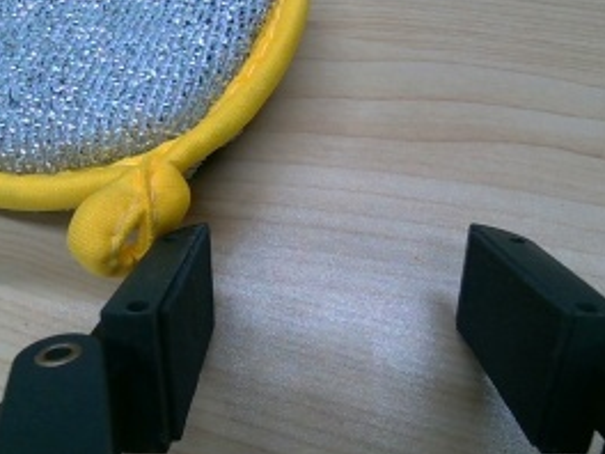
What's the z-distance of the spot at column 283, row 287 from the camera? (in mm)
116
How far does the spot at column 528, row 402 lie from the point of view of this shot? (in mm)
74
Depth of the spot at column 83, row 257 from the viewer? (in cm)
8.5
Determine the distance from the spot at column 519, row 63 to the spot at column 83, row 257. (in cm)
13.3
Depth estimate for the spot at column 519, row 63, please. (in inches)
5.9
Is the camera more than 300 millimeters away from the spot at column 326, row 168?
No.
